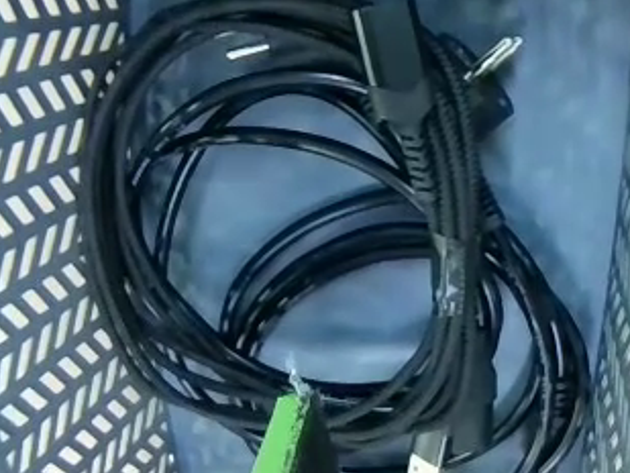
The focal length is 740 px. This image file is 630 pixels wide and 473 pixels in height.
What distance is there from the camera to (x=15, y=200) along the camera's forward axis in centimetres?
24.5

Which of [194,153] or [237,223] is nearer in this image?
[194,153]

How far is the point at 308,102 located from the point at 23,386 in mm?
152

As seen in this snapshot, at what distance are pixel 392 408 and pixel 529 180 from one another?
102mm

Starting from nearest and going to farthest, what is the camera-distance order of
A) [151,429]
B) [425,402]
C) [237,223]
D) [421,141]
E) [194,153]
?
[421,141]
[425,402]
[194,153]
[237,223]
[151,429]

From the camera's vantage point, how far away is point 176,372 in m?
0.316

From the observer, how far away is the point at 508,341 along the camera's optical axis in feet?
0.970

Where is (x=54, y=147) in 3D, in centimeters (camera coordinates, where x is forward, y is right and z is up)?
(26.2, -9.7, 3.2)

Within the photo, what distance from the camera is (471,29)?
256 millimetres

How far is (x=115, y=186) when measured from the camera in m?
0.281

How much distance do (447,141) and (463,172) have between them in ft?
0.037

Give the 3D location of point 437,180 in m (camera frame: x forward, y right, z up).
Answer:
(0.235, 0.039, 0.018)

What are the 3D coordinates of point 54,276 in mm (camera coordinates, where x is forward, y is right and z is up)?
(271, -100, -15)

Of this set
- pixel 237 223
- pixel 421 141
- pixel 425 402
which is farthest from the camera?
pixel 237 223

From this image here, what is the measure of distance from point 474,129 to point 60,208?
15.5 cm

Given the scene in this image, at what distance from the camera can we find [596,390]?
10.99 inches

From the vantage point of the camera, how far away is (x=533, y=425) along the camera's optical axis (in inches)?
11.87

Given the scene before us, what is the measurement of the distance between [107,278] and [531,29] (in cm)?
18.6

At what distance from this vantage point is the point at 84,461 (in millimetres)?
296

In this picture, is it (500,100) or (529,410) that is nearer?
(500,100)

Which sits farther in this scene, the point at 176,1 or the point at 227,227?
the point at 227,227

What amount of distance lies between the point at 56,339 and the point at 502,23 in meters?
0.205

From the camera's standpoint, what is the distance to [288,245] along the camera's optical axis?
0.307 metres
